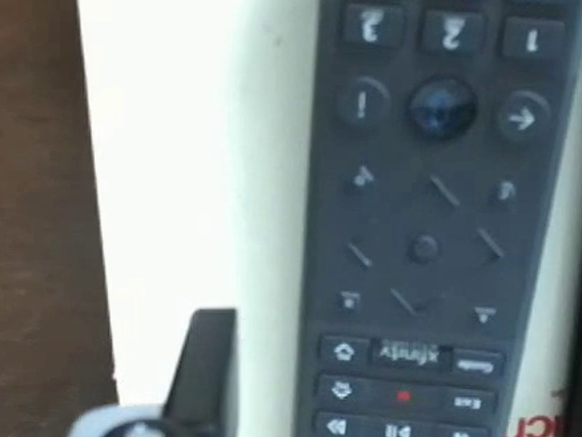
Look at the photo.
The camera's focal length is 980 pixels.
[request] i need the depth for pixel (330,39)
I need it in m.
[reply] 0.168 meters.
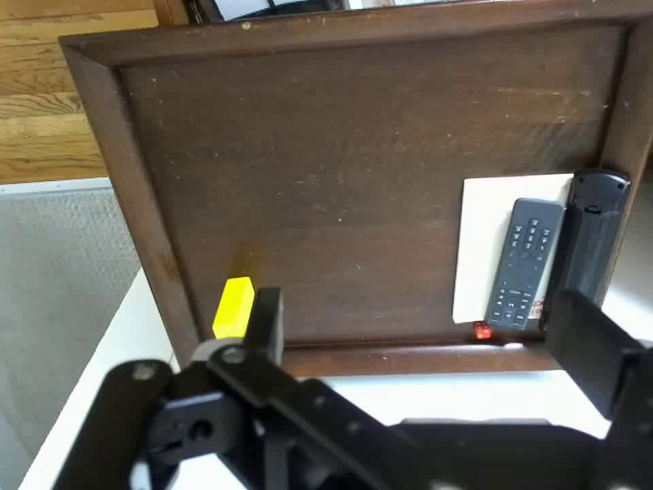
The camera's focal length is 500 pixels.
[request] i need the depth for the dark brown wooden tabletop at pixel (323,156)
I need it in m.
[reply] 0.497 meters.
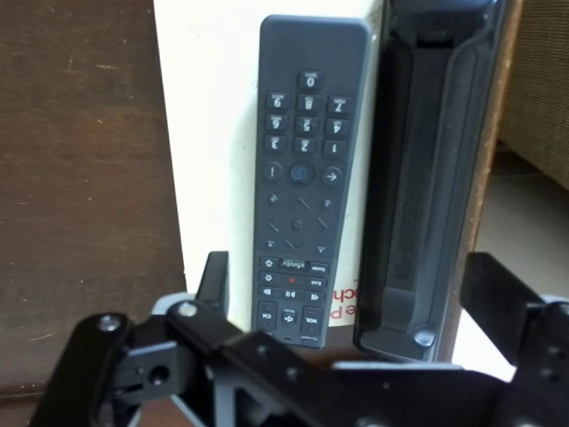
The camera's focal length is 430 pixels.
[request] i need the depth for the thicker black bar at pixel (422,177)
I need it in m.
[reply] 0.204 meters.
